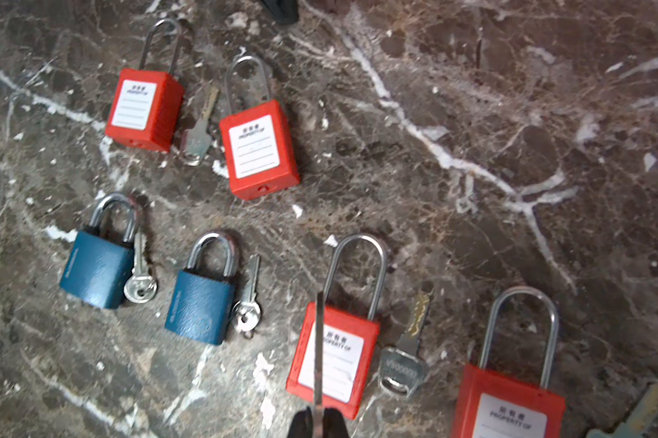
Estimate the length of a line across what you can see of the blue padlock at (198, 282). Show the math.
Physical size ~ 3.7 cm
Opposite edges: (177, 277), (234, 292)
Size in the image = sqrt((234 - 177)**2 + (292 - 277)**2) = 59 px
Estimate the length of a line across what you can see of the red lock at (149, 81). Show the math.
Physical size ~ 4.2 cm
Opposite edges: (120, 75), (183, 90)
Size in the image = sqrt((183 - 120)**2 + (90 - 75)**2) = 65 px
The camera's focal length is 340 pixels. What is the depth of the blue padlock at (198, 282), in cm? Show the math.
Distance from the camera = focal length * physical size / size in the image = 340 * 3.7 / 59 = 21.3 cm
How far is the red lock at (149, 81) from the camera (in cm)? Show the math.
Distance from the camera = focal length * physical size / size in the image = 340 * 4.2 / 65 = 22.0 cm
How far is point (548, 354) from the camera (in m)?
0.156
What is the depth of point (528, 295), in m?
0.172
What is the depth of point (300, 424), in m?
0.086
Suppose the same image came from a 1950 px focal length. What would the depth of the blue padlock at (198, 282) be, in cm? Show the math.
Distance from the camera = focal length * physical size / size in the image = 1950 * 3.7 / 59 = 122.3 cm
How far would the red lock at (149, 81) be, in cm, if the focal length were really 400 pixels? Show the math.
Distance from the camera = focal length * physical size / size in the image = 400 * 4.2 / 65 = 25.8 cm
